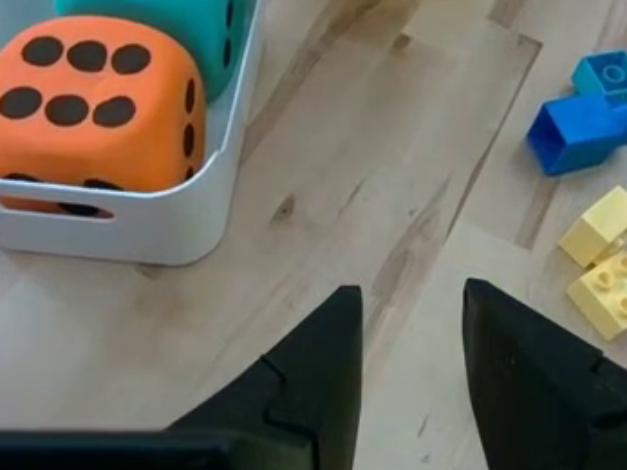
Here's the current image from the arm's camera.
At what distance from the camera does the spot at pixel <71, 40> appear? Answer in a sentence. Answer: The z-distance from the camera to the spot at pixel <71, 40> is 10 inches.
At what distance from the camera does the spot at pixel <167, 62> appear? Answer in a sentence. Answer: The z-distance from the camera to the spot at pixel <167, 62> is 10 inches.
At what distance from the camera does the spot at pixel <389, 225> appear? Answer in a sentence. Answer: The z-distance from the camera to the spot at pixel <389, 225> is 12 inches.
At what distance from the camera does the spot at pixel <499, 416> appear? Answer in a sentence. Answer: The z-distance from the camera to the spot at pixel <499, 416> is 3 inches.
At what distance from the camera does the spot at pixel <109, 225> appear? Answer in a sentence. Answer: The z-distance from the camera to the spot at pixel <109, 225> is 10 inches.
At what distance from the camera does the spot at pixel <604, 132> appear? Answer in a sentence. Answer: The z-distance from the camera to the spot at pixel <604, 132> is 12 inches.
